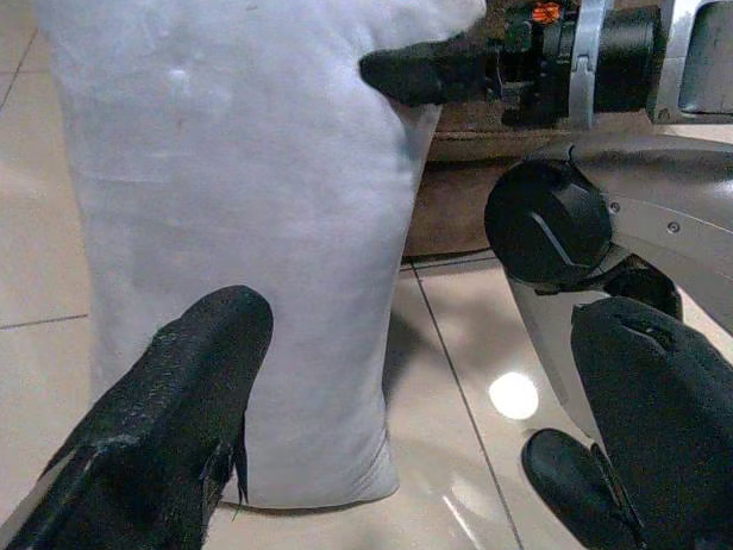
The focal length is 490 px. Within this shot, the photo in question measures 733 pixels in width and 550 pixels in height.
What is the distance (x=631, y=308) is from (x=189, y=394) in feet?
0.24

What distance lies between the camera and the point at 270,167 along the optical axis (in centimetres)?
27.9

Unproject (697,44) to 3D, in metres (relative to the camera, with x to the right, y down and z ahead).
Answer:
(0.144, -0.100, 0.208)

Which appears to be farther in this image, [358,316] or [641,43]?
[358,316]

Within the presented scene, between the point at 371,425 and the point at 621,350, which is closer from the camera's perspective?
the point at 621,350

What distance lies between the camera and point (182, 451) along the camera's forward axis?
0.07 metres

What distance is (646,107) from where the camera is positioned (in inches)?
9.21

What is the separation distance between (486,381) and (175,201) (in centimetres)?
48.5

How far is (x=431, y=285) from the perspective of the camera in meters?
0.71

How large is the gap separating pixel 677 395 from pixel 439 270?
0.66m

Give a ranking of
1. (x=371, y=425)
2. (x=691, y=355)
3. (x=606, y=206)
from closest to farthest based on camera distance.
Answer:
(x=691, y=355), (x=606, y=206), (x=371, y=425)

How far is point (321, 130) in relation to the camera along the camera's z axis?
27.6 cm

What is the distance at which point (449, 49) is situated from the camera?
257 millimetres

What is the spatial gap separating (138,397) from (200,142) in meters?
0.24

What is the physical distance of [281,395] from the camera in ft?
1.14

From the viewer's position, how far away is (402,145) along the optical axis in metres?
0.30

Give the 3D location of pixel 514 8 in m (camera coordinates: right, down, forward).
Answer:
(0.075, -0.134, 0.242)

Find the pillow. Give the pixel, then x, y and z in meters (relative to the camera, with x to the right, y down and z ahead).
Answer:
(230,168), at (-0.077, -0.060, 0.277)
